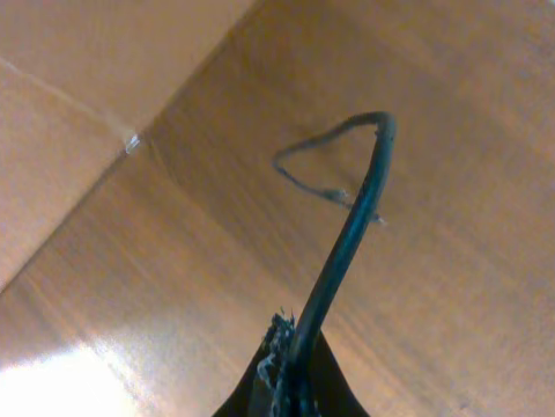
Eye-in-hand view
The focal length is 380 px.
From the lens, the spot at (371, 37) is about 41.1 centimeters away.
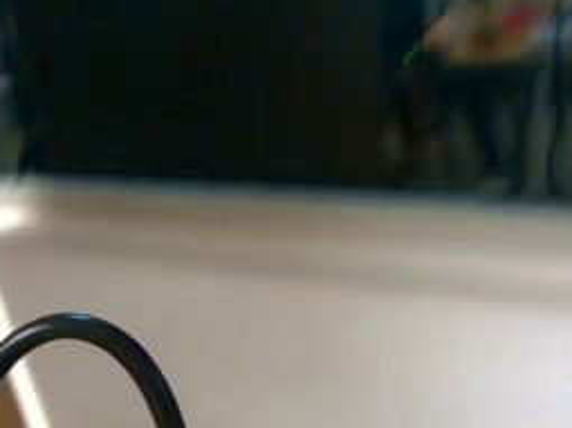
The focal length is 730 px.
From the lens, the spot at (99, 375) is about 55.6 centimeters away.
